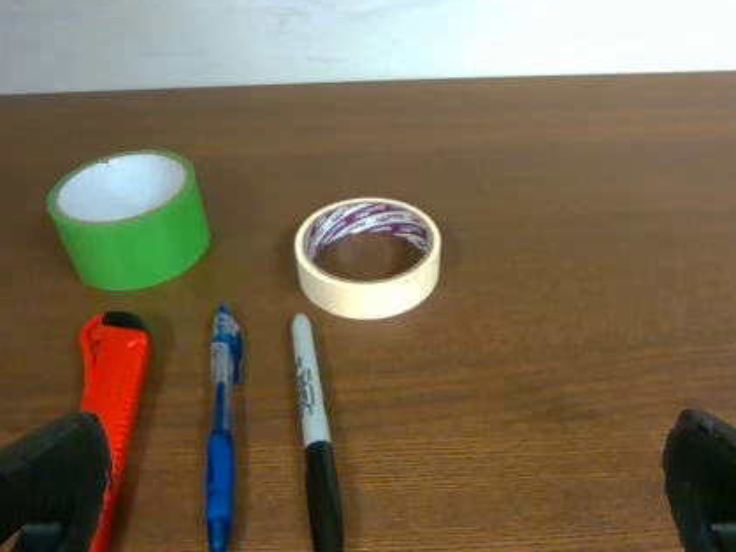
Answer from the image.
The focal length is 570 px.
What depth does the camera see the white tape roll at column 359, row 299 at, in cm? 32.5
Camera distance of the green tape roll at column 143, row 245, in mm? 337
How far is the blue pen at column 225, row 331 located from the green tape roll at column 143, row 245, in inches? 3.0
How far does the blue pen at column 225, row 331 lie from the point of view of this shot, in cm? 31.6
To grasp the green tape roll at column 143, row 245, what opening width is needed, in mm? 81
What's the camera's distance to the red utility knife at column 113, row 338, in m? 0.304
